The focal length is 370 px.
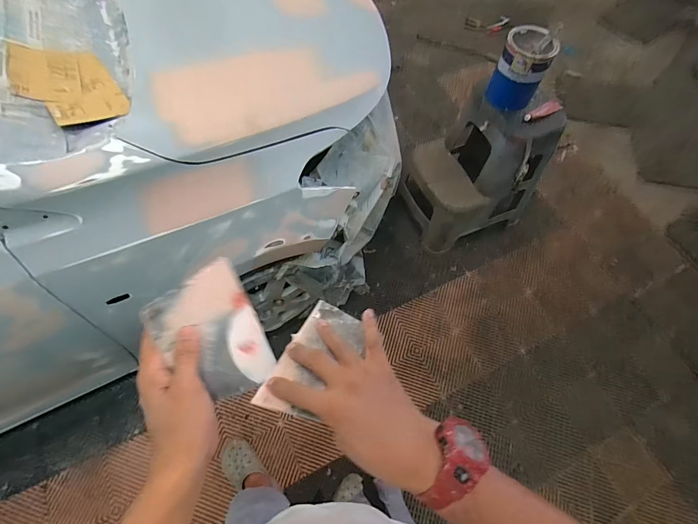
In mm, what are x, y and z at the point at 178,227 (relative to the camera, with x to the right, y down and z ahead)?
(-375, -75, 807)

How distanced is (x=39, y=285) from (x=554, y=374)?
1.689m

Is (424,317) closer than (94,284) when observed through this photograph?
No

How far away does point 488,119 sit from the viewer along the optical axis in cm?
137.3

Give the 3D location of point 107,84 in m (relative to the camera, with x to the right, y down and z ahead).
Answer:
(-0.533, -0.393, 0.810)

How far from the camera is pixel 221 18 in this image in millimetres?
1027

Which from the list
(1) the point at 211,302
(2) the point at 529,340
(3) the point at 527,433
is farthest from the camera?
(2) the point at 529,340

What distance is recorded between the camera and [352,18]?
1.098m

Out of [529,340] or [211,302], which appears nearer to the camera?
[211,302]

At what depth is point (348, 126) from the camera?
989 millimetres

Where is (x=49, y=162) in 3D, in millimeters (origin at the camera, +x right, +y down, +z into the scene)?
(-551, -183, 675)

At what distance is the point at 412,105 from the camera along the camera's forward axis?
7.074 ft

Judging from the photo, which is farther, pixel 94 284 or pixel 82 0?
pixel 82 0

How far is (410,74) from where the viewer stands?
2158 millimetres

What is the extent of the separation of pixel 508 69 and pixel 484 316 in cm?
98.8

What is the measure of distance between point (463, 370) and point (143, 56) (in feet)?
4.880

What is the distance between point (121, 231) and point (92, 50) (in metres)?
0.464

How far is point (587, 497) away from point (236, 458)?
1.237 m

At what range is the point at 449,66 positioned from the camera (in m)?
2.351

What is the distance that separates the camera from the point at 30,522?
1232 millimetres

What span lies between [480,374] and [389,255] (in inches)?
24.99

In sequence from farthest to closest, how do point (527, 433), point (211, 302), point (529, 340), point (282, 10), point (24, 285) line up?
1. point (529, 340)
2. point (527, 433)
3. point (282, 10)
4. point (24, 285)
5. point (211, 302)

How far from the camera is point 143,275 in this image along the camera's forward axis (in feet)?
2.680
